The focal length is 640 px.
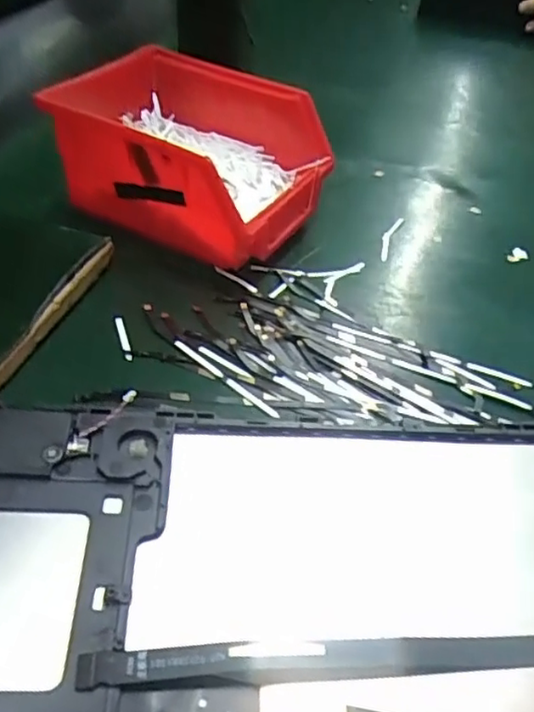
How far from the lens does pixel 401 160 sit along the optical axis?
1.593ft

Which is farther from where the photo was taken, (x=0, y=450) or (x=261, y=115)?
(x=261, y=115)

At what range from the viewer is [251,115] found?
0.396 m

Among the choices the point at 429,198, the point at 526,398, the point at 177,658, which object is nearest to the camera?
the point at 177,658

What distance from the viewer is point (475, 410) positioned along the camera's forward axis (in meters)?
0.306

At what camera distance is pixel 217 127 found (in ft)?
1.357

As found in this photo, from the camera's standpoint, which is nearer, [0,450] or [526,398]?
[0,450]

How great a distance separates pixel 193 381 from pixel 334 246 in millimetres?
145

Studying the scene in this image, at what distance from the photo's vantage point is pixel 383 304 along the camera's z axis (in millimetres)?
360

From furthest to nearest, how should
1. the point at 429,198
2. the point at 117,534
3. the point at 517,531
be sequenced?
the point at 429,198 → the point at 517,531 → the point at 117,534

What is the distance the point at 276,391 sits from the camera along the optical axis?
30.5cm

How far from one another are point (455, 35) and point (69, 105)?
533mm

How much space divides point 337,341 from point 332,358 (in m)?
0.014

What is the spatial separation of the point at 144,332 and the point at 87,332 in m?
0.030

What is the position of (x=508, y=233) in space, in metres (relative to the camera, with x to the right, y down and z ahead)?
(0.158, -0.081, 0.425)

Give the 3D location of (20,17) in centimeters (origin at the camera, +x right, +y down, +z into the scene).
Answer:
(-28.5, -39.2, 74.3)

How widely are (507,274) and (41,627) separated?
0.337m

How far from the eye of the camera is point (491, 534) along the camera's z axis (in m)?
0.179

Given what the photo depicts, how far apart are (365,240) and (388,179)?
0.270ft

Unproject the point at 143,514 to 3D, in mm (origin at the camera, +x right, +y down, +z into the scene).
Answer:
(-31, 40, 161)

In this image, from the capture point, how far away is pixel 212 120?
0.412 meters

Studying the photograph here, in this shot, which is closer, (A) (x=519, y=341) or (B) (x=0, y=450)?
(B) (x=0, y=450)

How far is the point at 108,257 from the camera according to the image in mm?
356
